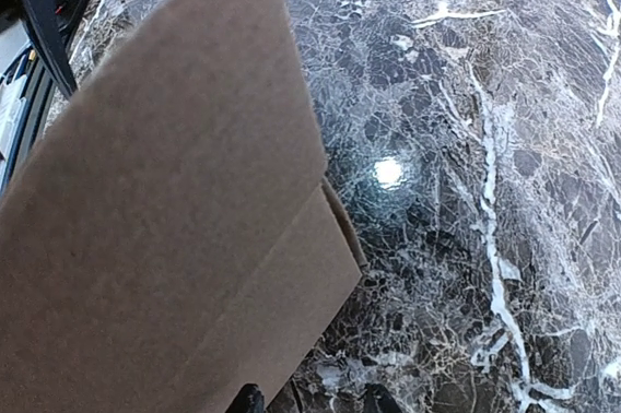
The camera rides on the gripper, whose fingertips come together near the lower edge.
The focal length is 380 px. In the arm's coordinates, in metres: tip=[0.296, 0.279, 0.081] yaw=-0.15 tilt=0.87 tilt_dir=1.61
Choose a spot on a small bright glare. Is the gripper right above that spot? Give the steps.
Small bright glare: at (387, 168)
Going straight down, the gripper lands at: (350, 385)
Error right in the picture ≈ 0.023 m
Error up in the picture ≈ 0.107 m
Picture right, in the arm's axes = (cos(yaw), sin(yaw)) = (cos(-0.15), sin(-0.15)) = (0.989, -0.149)
Picture up, in the arm's axes = (-sin(yaw), cos(yaw)) = (0.149, 0.989)
Move = error right * picture right + error up * picture up = 0.023 * (0.989, -0.149) + 0.107 * (0.149, 0.989) = (0.039, 0.102) m
Target = tip + move = (0.296, 0.279) + (0.039, 0.102) = (0.335, 0.381) m
Length of the move = sqrt(0.039^2 + 0.102^2) = 0.109 m
Lined up (within 0.02 m)? 0.109 >= 0.02, so no
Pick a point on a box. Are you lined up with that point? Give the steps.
Box: at (168, 256)
Going straight down, the gripper lands at: (350, 385)
Error right in the picture ≈ -0.012 m
Error up in the picture ≈ 0.027 m
Picture right, in the arm's axes = (cos(yaw), sin(yaw)) = (cos(-0.15), sin(-0.15)) = (0.989, -0.149)
Picture up, in the arm's axes = (-sin(yaw), cos(yaw)) = (0.149, 0.989)
Move = error right * picture right + error up * picture up = -0.012 * (0.989, -0.149) + 0.027 * (0.149, 0.989) = (-0.008, 0.028) m
Target = tip + move = (0.296, 0.279) + (-0.008, 0.028) = (0.288, 0.307) m
Length of the move = sqrt((-0.008)^2 + 0.028^2) = 0.029 m
Lined up (within 0.02 m)? 0.029 >= 0.02, so no
